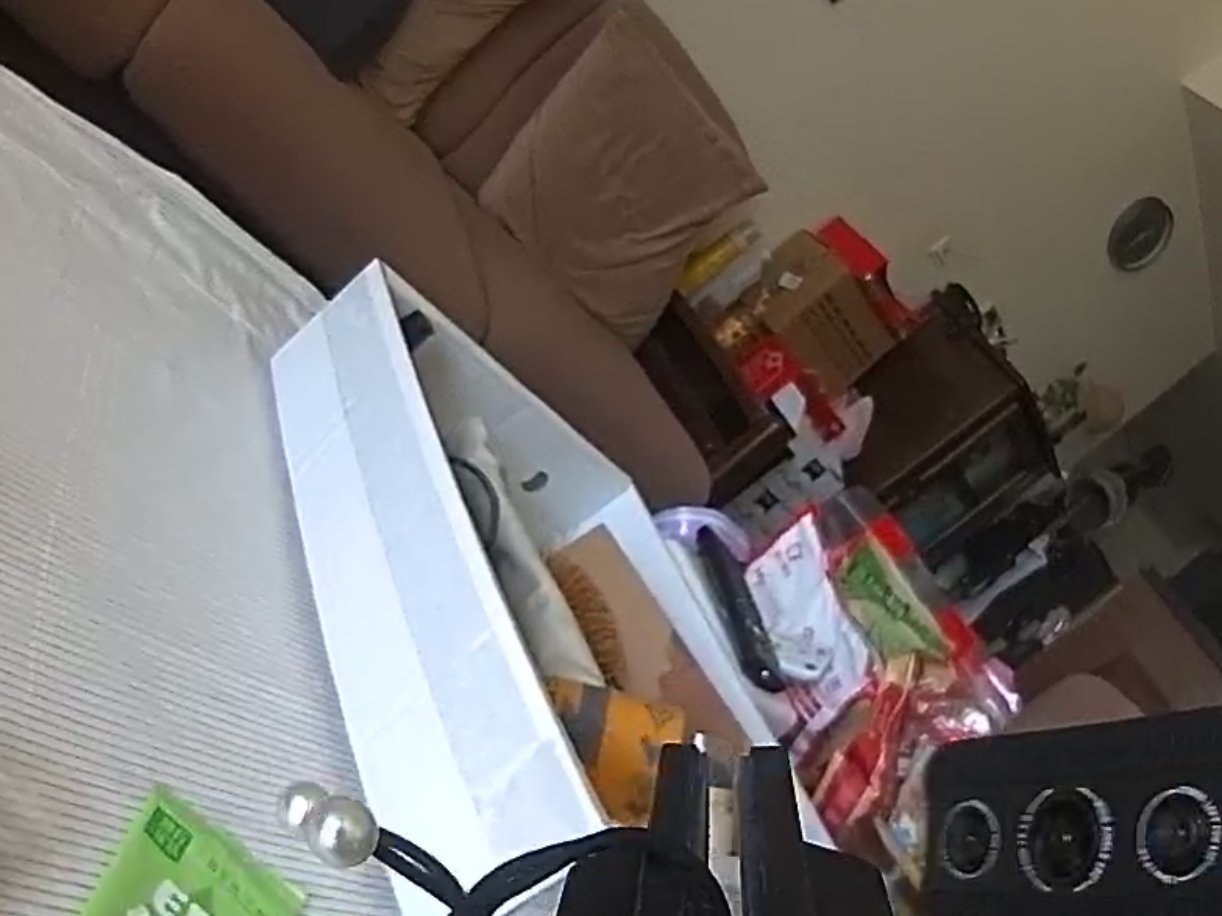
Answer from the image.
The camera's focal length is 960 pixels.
What's the actual width across the small box at pixel 818,311? No need to be exact. 0.3 m
Depth reading at the white storage box at pixel 462,756? No need to be exact. 0.4 m
